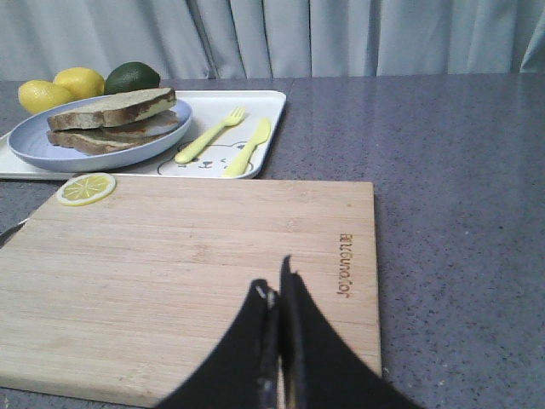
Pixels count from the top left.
viewer distance to point 507,346 = 27.2 cm
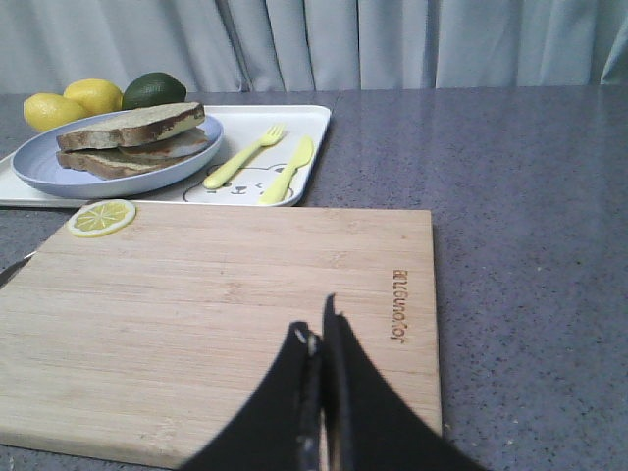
viewer distance to point 446,278 = 36.6 cm
